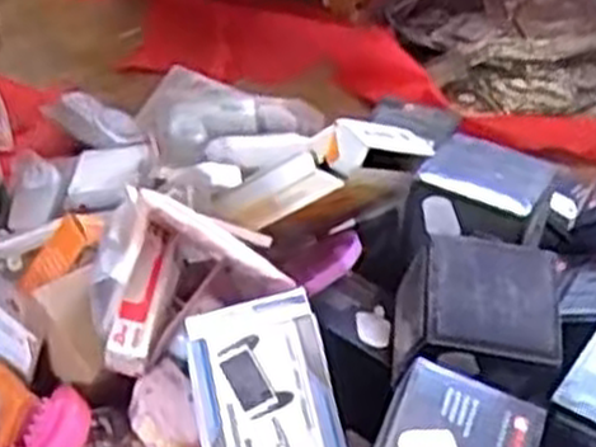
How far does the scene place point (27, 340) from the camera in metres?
0.977

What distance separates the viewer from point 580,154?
4.695ft

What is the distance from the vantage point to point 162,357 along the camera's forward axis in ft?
3.014

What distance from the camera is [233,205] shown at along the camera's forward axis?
3.439 ft

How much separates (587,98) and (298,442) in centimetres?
87.9

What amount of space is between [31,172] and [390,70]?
0.551m

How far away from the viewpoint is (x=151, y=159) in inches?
48.46

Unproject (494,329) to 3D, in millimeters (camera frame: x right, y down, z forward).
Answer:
(164, 89, 838)

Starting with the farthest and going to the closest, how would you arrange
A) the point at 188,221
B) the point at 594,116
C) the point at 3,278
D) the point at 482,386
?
the point at 594,116, the point at 3,278, the point at 188,221, the point at 482,386

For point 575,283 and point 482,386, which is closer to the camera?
point 482,386

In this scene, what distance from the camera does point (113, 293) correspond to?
2.906 ft

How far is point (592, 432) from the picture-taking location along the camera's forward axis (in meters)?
0.812

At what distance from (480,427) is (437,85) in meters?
0.808

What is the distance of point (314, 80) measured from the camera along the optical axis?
1571mm

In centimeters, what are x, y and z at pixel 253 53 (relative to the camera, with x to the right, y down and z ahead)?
(-7.1, -26.9, 160.6)

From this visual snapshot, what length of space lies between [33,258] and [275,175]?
10.26 inches

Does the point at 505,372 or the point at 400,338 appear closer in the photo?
the point at 505,372

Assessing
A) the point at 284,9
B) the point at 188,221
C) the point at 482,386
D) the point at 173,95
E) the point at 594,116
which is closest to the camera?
the point at 482,386

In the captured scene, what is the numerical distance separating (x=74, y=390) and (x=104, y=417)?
3.8 cm

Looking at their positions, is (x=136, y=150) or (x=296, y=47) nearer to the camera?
(x=136, y=150)

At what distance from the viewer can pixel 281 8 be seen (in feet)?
5.577

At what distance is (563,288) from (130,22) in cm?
99.4

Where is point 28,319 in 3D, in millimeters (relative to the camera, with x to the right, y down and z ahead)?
(-266, 95, 983)
